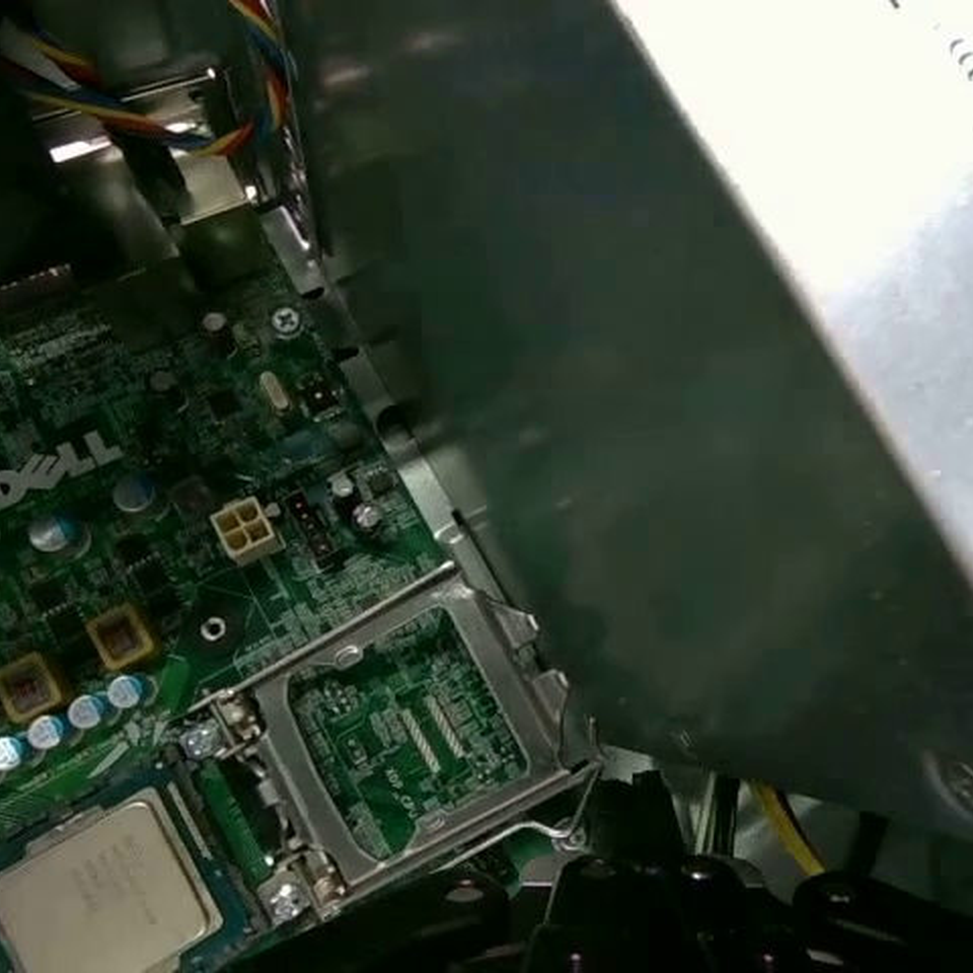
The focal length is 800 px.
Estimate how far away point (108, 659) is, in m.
0.153
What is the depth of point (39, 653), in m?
0.153
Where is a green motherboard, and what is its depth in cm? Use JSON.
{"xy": [171, 497], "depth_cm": 16.7}
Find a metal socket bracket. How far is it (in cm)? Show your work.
Pixel: (491, 627)
Edges: (282, 797), (518, 670)
Apparent size = sqrt((518 - 282)^2 + (797 - 670)^2) = 268 px
Real size ≈ 5.5 cm
Depth = focal length * real size / apparent size = 800 * 5.5 / 268 = 16.4 cm
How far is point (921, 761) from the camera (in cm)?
6.4
